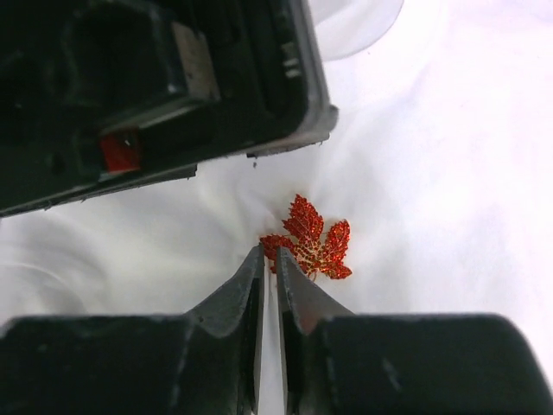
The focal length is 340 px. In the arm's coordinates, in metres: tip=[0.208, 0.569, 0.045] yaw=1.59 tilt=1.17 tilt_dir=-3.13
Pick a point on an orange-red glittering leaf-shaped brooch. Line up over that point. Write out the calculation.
Orange-red glittering leaf-shaped brooch: pixel (309, 240)
Going straight down, the gripper lands at: (270, 255)
Offset right in the image: about 0.019 m
Offset up in the image: about 0.010 m
Image right, in the arm's axes = (cos(yaw), sin(yaw)) = (cos(1.59), sin(1.59)) = (-0.019, 1.000)
Image up, in the arm's axes = (-sin(yaw), cos(yaw)) = (-1.000, -0.019)
Move = offset right * image right + offset up * image up = 0.019 * (-0.019, 1.000) + 0.010 * (-1.000, -0.019) = (-0.010, 0.019) m
New position = tip + move = (0.208, 0.569) + (-0.010, 0.019) = (0.198, 0.588) m
Distance to move = sqrt((-0.010)^2 + 0.019^2) = 0.021 m
Lined up to begin with (within 0.02 m)? 0.021 >= 0.02, so no
